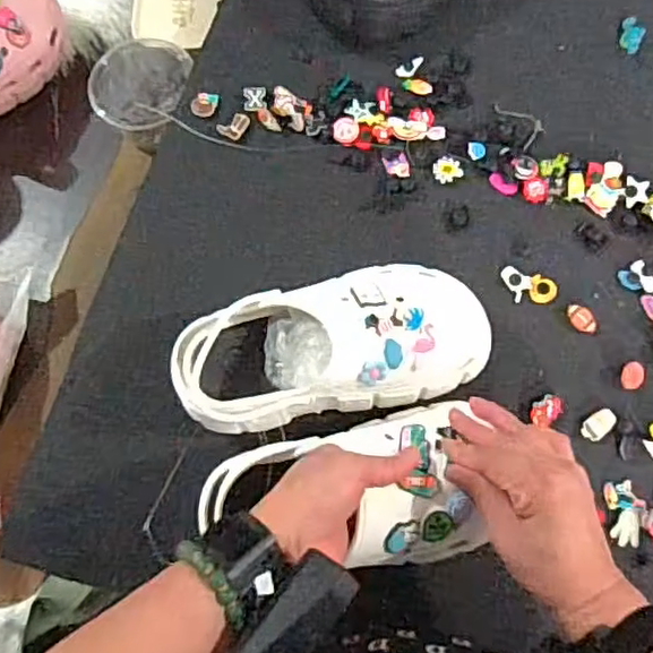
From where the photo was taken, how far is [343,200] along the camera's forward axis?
2.168 ft

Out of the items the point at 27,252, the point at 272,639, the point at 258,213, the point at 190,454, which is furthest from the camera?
the point at 27,252

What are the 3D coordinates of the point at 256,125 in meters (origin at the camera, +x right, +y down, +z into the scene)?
(-0.068, -0.199, 0.683)

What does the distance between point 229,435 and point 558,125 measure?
0.420 m

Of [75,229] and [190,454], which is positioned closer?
[190,454]

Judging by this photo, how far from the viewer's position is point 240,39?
705mm

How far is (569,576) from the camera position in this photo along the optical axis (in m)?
0.432

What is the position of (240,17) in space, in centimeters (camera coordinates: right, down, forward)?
(-8.8, -32.0, 70.7)

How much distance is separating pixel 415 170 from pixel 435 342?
199 mm

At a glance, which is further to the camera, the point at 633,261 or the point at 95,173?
the point at 95,173

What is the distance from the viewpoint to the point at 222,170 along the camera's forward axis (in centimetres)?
67.2

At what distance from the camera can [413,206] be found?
651mm

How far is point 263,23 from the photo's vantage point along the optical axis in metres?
0.702

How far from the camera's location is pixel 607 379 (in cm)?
60.1

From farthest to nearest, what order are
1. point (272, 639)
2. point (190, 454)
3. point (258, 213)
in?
point (258, 213) > point (190, 454) > point (272, 639)

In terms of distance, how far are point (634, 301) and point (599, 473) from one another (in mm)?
151

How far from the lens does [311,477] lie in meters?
0.466

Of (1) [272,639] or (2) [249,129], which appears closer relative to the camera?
(1) [272,639]

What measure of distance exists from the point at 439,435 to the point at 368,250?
7.90 inches

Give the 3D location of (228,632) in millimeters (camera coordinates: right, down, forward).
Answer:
(-52, 164, 410)

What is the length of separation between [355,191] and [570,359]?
9.68 inches

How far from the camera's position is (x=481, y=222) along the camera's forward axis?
0.646m

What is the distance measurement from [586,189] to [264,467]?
385 millimetres
